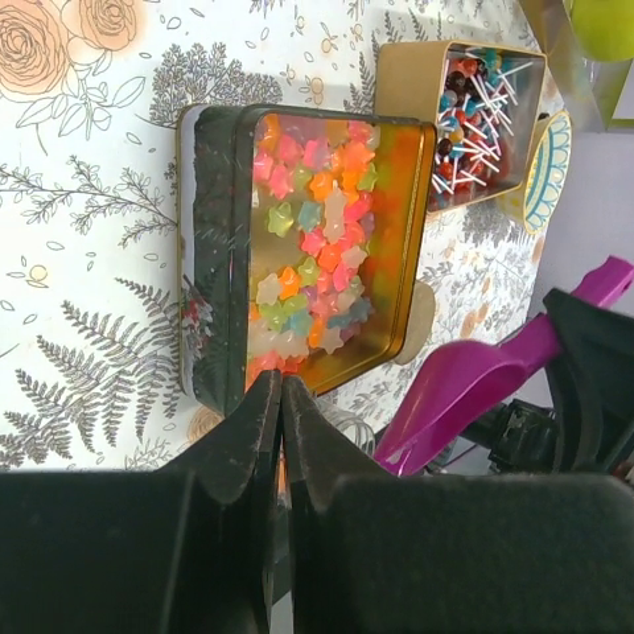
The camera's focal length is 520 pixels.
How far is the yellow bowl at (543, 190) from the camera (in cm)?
55.1
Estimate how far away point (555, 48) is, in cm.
42.8
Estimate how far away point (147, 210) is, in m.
0.261
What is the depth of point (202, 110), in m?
0.251
